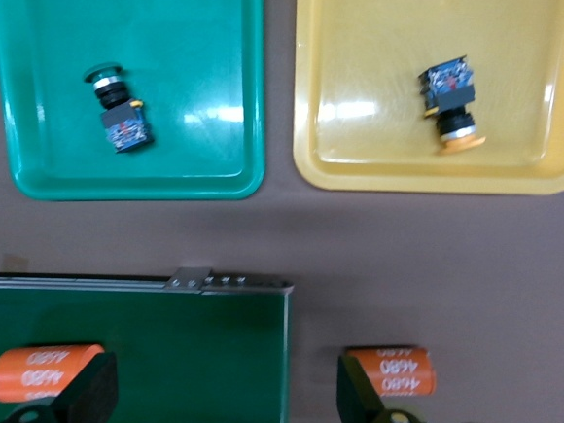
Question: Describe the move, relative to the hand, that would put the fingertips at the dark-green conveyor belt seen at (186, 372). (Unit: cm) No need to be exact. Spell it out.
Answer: left five centimetres, down nine centimetres, forward seventeen centimetres

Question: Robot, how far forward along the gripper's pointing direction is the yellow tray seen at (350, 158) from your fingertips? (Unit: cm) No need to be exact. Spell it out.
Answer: twenty-two centimetres

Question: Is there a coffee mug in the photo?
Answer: No, there is no coffee mug in the photo.

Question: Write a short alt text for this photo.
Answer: Push buttons in trays, with numbered cylinders below

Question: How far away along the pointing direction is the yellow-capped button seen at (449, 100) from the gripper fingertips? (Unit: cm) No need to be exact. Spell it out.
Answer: eighteen centimetres

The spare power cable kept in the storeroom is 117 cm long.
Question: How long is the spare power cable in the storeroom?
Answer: 117 cm

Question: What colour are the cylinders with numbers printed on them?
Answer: The cylinders are orange.

